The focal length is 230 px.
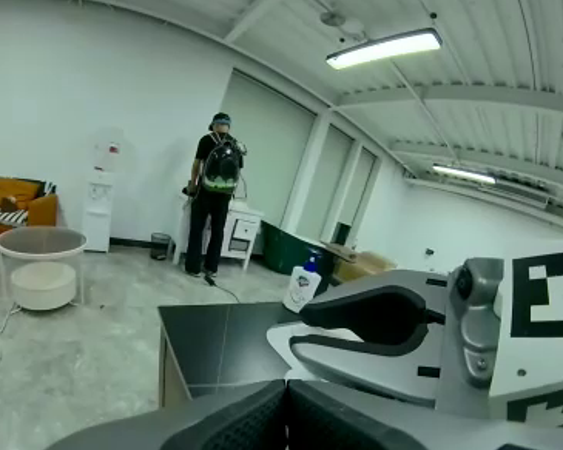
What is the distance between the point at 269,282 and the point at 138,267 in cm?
159.7

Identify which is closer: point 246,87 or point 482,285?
point 482,285

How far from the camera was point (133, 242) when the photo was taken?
274.4 centimetres

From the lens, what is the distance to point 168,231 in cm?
298.0

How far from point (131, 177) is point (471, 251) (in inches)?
241.67

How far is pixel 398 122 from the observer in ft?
12.709

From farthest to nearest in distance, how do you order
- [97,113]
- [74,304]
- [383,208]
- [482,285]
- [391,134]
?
[383,208] > [391,134] > [97,113] > [74,304] > [482,285]

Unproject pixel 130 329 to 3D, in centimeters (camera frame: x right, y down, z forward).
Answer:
(-104.7, 67.3, 132.6)

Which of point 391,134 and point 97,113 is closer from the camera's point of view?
point 97,113

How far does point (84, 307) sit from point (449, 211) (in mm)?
6251

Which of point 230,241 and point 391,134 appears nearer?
point 230,241

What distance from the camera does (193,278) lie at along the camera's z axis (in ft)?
8.042

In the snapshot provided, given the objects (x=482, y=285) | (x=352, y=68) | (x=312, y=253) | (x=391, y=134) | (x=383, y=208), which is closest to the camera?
(x=482, y=285)

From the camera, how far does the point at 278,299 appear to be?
2549 mm

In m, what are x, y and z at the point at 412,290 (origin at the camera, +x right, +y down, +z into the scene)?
(0.095, 0.045, 0.150)

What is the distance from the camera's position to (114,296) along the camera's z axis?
5.316ft

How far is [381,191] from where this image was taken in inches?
201.35

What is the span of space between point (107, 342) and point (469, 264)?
170.3 cm

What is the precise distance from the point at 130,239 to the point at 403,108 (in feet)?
14.310

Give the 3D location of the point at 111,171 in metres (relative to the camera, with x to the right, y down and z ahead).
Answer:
(-1.829, -0.644, 2.259)

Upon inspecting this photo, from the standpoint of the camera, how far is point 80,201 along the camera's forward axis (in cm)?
229.2

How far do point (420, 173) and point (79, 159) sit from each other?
252.20 inches

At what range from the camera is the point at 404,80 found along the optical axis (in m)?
2.376
